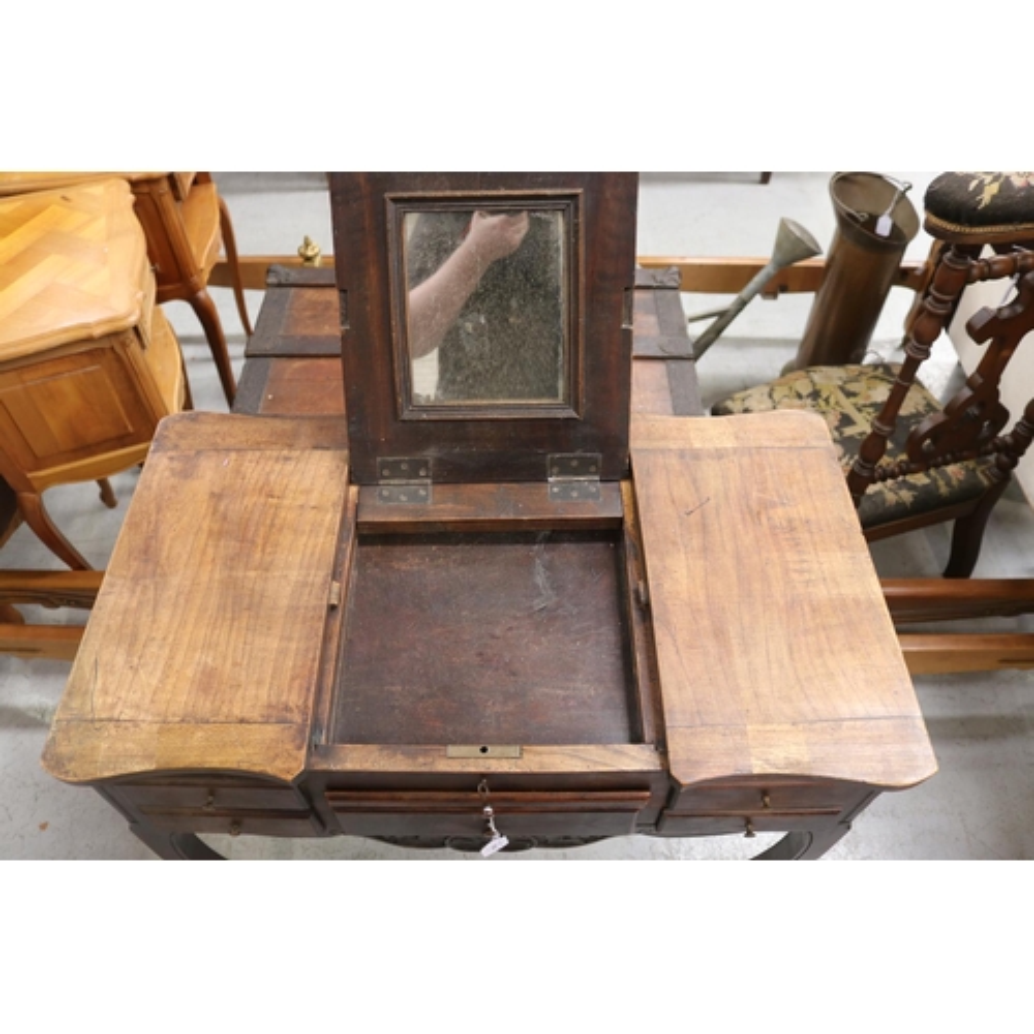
The camera's distance to the hinged wooden flap at pixel (768, 606) comes out to 1.24 meters.
Relative to the camera, the wooden drawer at pixel (501, 803) sits at a depth of 1.21 meters.
The picture puts the brass hardware at pixel (482, 751) at a depth of 1.16 meters.
The camera sees the spot at pixel (360, 679) at a depth of 1.27 meters.
